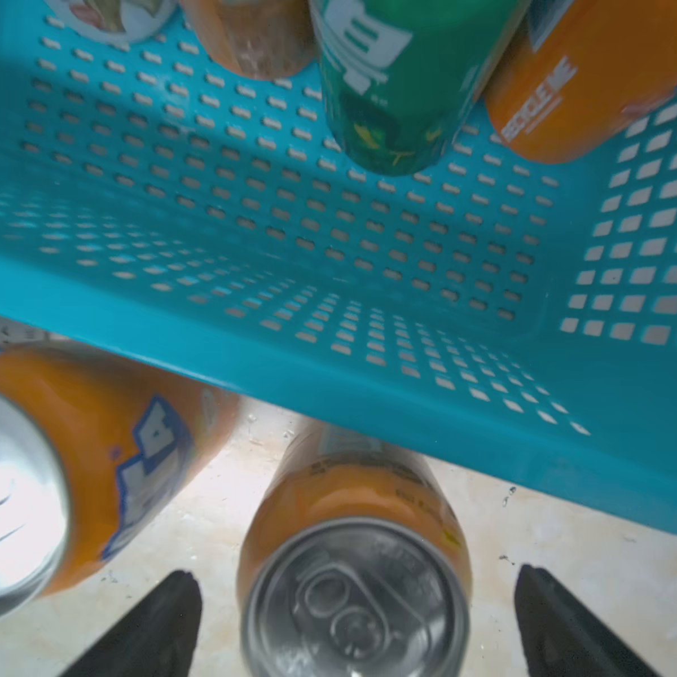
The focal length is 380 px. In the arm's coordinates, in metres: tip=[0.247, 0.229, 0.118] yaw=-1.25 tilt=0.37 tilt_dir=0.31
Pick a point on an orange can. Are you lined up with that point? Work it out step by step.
Orange can: pixel (353, 584)
Going straight down, the gripper lands at: (362, 574)
Gap right in the picture ≈ -0.003 m
Gap up in the picture ≈ 0.002 m
Picture right, in the arm's axes = (cos(yaw), sin(yaw)) = (cos(-1.25), sin(-1.25)) = (0.315, -0.949)
Picture up, in the arm's axes = (-sin(yaw), cos(yaw)) = (0.949, 0.315)
Move = gap right × picture right + gap up × picture up = -0.003 × (0.315, -0.949) + 0.002 × (0.949, 0.315) = (0.001, 0.003) m
New position = tip + move = (0.247, 0.229) + (0.001, 0.003) = (0.248, 0.232) m
Length of the move = √(0.001² + 0.003²) = 0.003 m
Lined up (within 0.02 m)? 0.003 < 0.02, so yes
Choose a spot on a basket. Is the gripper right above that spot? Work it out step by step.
Basket: pixel (616, 325)
Going straight down, the gripper lands at: (362, 574)
Gap right in the picture ≈ 0.103 m
Gap up in the picture ≈ 0.057 m
Picture right, in the arm's axes = (cos(yaw), sin(yaw)) = (cos(-1.25), sin(-1.25)) = (0.315, -0.949)
Picture up, in the arm's axes = (-sin(yaw), cos(yaw)) = (0.949, 0.315)
Move = gap right × picture right + gap up × picture up = 0.103 × (0.315, -0.949) + 0.057 × (0.949, 0.315) = (0.087, -0.080) m
New position = tip + move = (0.247, 0.229) + (0.087, -0.080) = (0.334, 0.149) m
Length of the move = √(0.087² + (-0.080)²) = 0.118 m
Lined up (within 0.02 m)? 0.118 ≥ 0.02, so no
